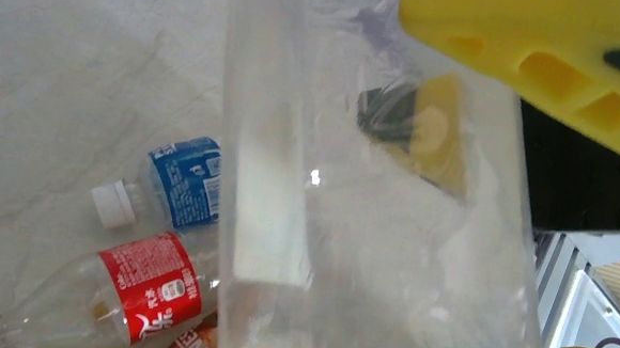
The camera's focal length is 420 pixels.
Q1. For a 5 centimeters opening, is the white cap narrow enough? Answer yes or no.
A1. Yes

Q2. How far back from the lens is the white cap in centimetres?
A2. 28.0 centimeters

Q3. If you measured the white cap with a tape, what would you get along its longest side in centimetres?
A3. 3.0 centimeters

